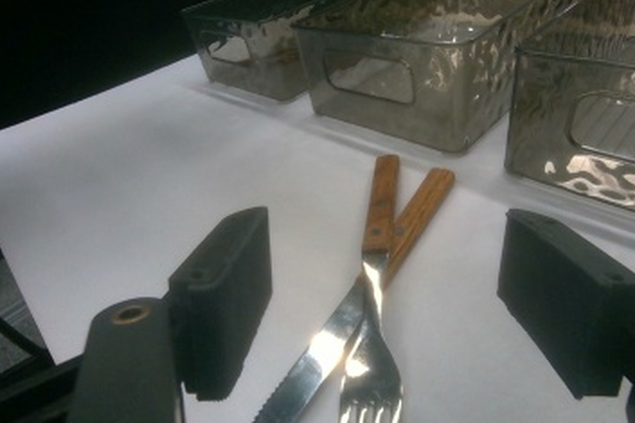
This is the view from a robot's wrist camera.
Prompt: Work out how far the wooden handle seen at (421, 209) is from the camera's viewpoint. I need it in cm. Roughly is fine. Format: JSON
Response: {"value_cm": 22}

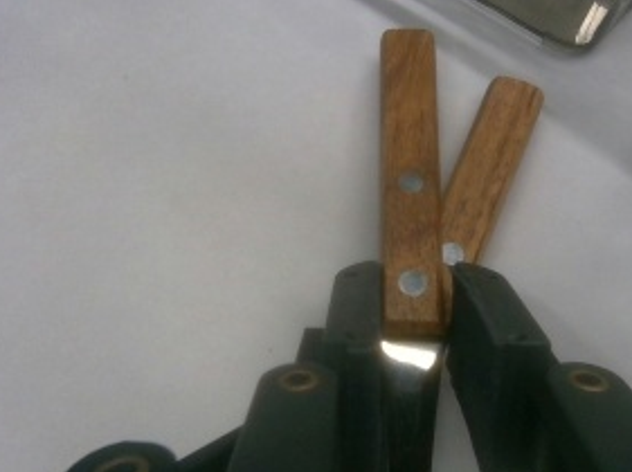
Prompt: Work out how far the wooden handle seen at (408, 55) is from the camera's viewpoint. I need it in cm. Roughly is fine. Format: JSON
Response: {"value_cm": 12}

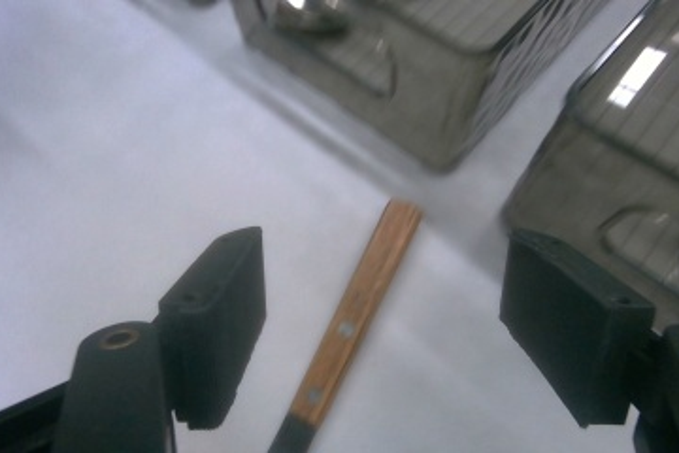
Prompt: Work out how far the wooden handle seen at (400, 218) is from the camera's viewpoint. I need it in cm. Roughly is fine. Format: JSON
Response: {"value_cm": 18}

